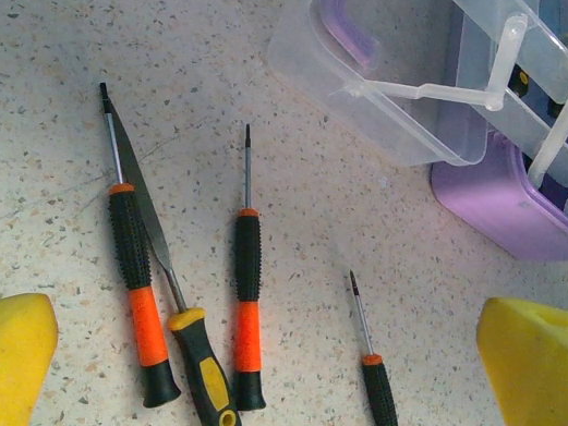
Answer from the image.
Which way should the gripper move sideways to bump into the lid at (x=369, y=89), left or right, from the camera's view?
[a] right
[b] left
a
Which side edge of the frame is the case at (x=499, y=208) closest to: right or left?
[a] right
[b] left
a
